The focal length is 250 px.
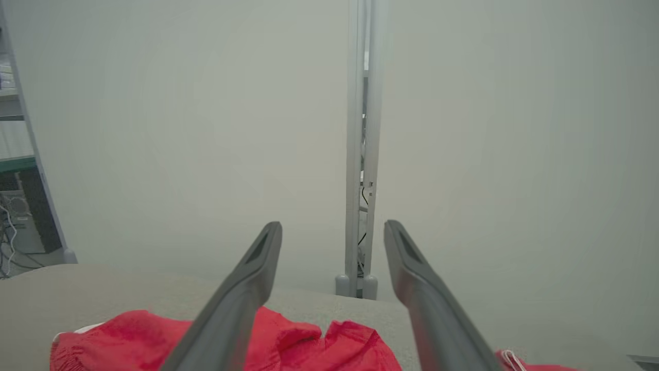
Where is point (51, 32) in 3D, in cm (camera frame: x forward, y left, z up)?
(66.0, 77.7, 42.6)

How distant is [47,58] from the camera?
68.1 centimetres

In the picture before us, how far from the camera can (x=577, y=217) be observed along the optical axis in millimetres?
537

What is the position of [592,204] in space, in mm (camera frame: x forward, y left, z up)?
(524, -568, -45)

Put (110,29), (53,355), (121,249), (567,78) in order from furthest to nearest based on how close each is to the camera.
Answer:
(121,249) > (110,29) > (567,78) > (53,355)

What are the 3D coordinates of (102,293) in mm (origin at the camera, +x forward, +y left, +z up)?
(397, 365, -177)

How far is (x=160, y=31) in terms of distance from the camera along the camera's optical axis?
615 millimetres

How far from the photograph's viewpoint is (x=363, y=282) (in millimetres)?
684

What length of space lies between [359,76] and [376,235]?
1.265 ft

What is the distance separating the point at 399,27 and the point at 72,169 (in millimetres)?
1004

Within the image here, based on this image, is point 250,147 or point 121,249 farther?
point 121,249

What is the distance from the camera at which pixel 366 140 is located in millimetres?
604

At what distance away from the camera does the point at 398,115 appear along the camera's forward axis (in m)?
0.576

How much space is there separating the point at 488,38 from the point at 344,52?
0.296 metres

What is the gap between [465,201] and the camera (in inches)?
23.02

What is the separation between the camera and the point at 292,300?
39.3 centimetres

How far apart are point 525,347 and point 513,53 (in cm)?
52.0

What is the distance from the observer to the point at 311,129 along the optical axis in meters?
0.613

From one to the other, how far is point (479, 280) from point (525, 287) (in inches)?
4.17

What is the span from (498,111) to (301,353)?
22.56 inches

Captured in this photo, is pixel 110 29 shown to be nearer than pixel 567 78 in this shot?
No

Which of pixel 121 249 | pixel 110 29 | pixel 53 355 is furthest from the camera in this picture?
pixel 121 249

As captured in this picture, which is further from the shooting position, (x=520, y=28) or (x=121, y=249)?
(x=121, y=249)
